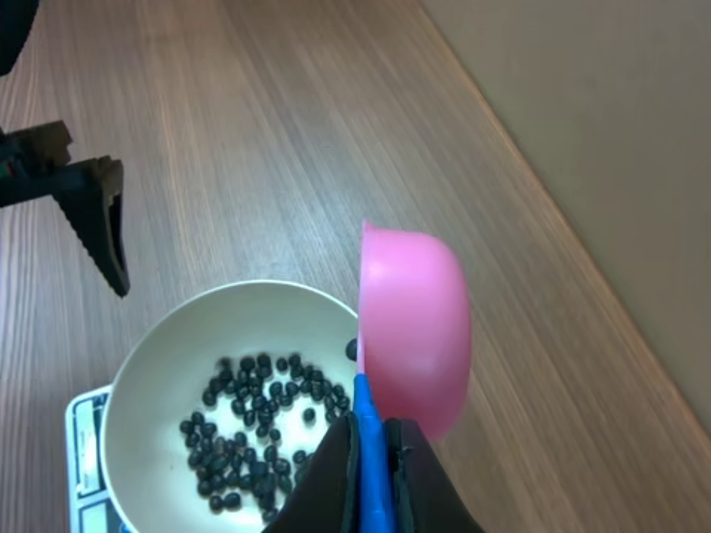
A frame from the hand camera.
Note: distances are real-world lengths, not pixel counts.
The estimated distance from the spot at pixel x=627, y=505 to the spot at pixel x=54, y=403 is 17 inches.
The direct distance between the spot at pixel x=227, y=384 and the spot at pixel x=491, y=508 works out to 8 inches.
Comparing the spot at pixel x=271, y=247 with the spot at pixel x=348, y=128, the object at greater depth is the spot at pixel x=348, y=128.
